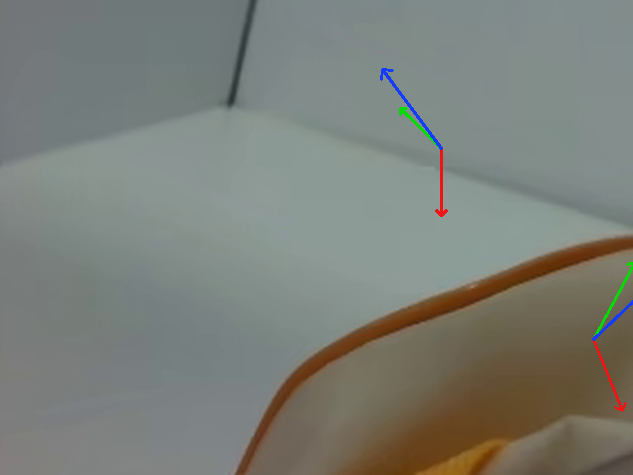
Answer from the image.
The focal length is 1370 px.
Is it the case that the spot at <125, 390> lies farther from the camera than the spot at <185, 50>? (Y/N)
N
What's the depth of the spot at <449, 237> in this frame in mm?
692 millimetres
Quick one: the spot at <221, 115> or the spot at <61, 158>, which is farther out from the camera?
the spot at <221, 115>
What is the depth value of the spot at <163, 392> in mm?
458 millimetres
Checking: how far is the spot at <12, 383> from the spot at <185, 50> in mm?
378 millimetres
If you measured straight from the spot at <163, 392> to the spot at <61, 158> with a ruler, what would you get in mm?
248 millimetres
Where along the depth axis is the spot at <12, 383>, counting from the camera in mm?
438 millimetres
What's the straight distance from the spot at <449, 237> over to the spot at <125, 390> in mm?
278 millimetres
